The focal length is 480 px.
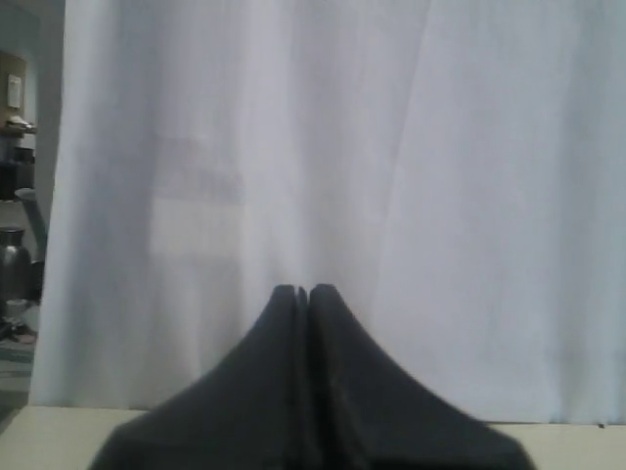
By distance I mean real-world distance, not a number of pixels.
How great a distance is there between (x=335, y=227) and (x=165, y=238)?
22.1cm

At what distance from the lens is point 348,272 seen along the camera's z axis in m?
0.656

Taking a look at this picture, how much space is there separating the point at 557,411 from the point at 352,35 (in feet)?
2.071

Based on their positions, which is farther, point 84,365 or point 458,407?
point 458,407

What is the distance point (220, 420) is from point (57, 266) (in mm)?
632

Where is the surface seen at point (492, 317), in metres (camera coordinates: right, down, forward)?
(0.262, 0.151, 0.700)

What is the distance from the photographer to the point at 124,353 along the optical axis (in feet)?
2.098

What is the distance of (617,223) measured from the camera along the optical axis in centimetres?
71.4

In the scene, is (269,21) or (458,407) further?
(458,407)

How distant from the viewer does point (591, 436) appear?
717 millimetres

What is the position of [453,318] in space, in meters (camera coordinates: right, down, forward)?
(0.203, 0.151, 0.689)

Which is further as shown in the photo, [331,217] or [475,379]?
[475,379]

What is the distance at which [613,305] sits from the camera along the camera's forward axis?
73.2 cm

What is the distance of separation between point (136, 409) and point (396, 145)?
1.629 ft

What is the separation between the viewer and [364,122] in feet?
2.078

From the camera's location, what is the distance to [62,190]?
0.596 m

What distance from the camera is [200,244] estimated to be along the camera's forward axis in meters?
0.628

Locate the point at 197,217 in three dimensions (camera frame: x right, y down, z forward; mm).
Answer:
(-147, 7, 622)

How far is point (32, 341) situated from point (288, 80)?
623 millimetres

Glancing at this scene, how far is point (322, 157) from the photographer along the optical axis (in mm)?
632

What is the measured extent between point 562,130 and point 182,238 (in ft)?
1.775
